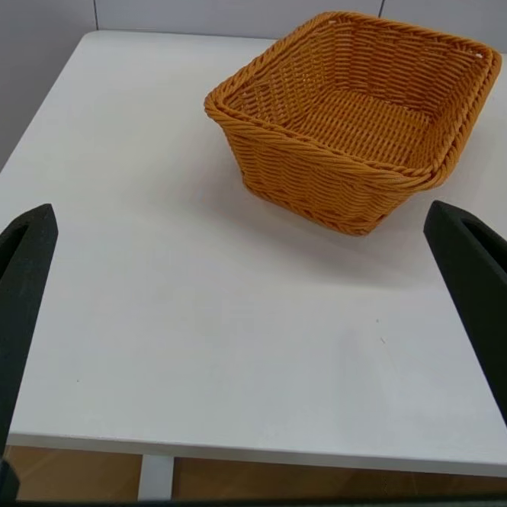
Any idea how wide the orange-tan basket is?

My estimate is 19.7 centimetres.

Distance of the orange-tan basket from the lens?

54.8 centimetres or so.

